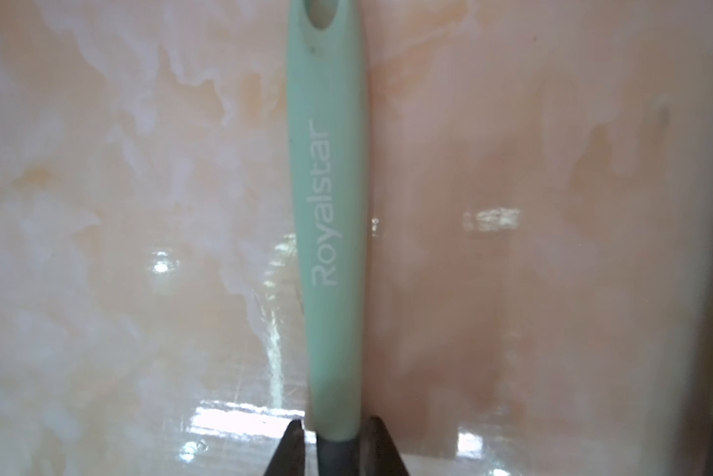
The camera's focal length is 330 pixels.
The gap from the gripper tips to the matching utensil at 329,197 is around 65 mm.
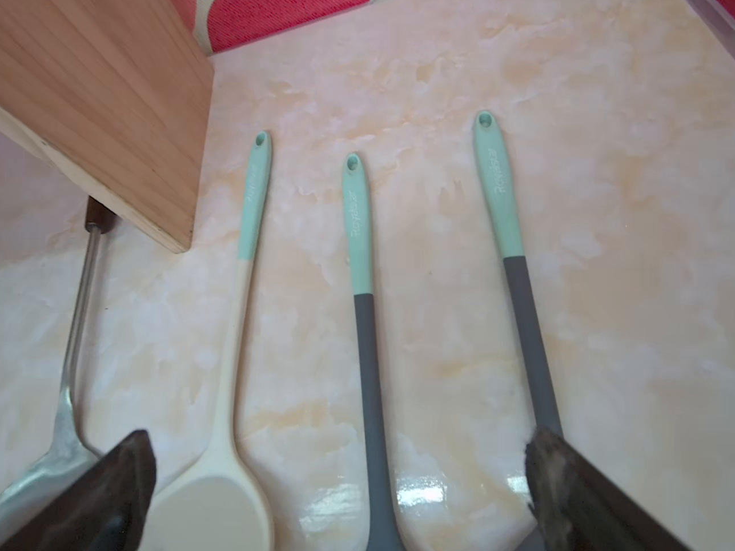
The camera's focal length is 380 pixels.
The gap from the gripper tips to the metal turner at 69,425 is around 249 mm.
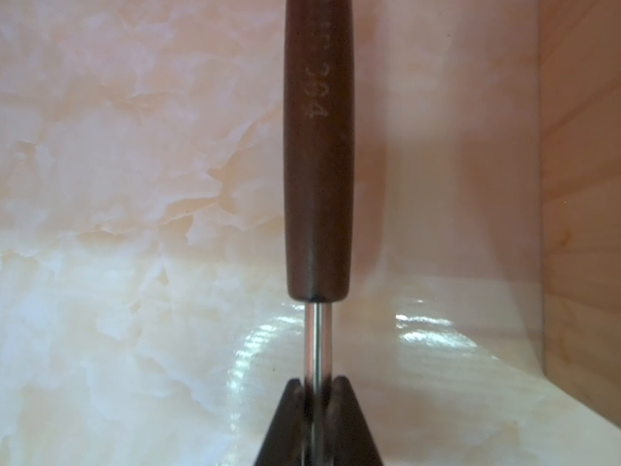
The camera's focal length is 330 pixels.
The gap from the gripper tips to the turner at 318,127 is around 71 mm.
